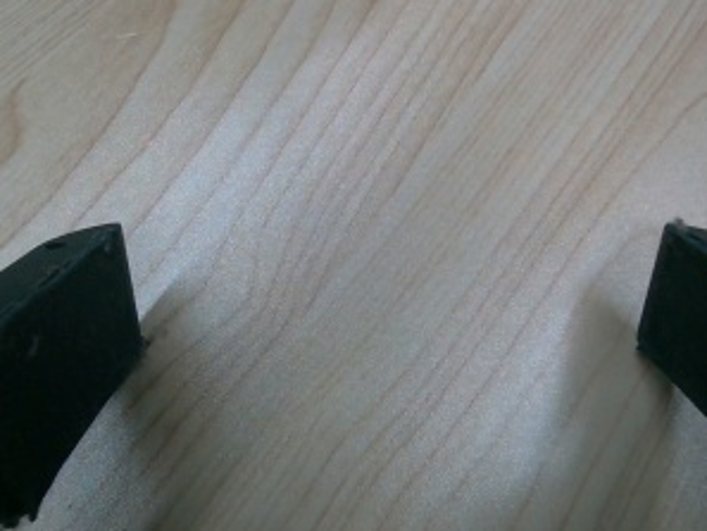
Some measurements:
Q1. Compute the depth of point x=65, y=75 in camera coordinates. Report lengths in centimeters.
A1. Approx. 12.9 cm

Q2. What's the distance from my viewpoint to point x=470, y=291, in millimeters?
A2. Approx. 112 mm

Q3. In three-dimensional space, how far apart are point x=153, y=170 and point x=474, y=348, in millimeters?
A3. Approx. 83 mm

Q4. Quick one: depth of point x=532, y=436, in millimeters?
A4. Approx. 102 mm

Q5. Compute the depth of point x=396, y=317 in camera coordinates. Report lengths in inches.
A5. Approx. 4.3 in

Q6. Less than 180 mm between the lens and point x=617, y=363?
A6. Yes

